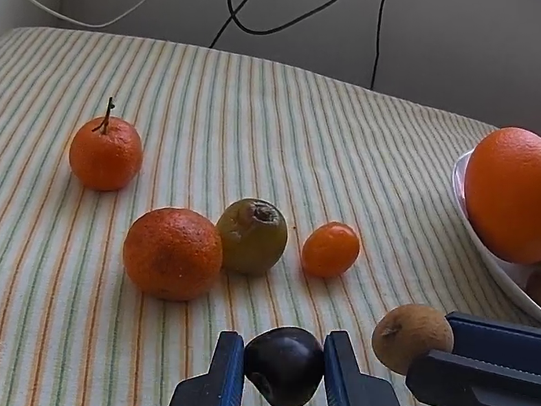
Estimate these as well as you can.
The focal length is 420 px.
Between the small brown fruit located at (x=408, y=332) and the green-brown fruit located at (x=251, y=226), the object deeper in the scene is the green-brown fruit.
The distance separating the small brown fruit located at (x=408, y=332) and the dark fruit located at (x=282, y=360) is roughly 4 cm.
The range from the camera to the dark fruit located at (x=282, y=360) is 11 cm.
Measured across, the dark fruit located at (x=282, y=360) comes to 2 cm.
